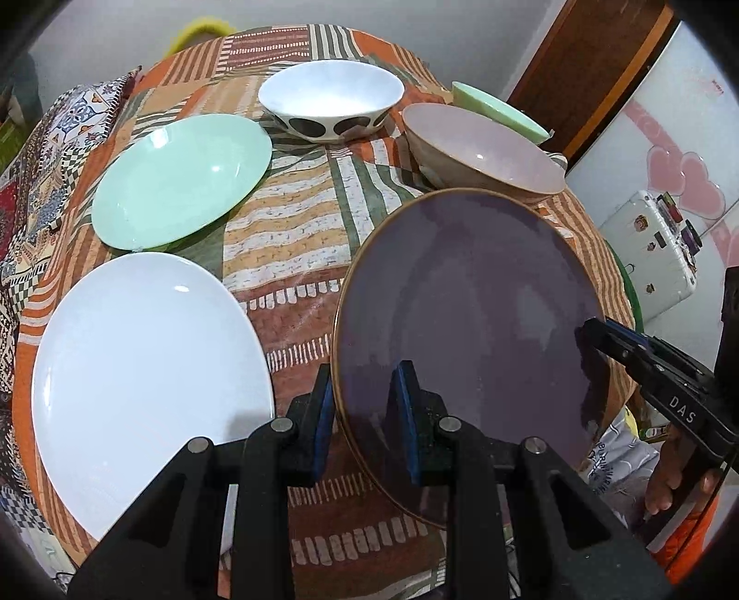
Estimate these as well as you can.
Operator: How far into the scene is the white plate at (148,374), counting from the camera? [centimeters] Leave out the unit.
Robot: 12.1
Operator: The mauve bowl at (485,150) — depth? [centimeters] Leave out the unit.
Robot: 24.4
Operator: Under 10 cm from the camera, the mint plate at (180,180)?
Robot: Nope.
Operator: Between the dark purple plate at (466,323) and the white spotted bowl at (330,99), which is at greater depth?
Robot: white spotted bowl
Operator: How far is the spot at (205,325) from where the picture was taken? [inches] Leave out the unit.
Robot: 5.4
